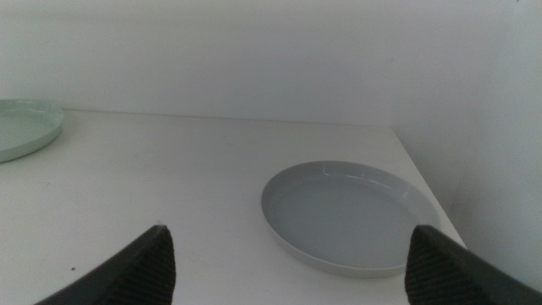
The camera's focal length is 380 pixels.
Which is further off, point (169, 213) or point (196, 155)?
point (196, 155)

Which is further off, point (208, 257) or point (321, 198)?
point (321, 198)

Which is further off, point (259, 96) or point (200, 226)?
point (259, 96)

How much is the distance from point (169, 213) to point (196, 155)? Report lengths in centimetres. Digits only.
12.7

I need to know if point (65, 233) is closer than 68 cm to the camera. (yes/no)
Yes

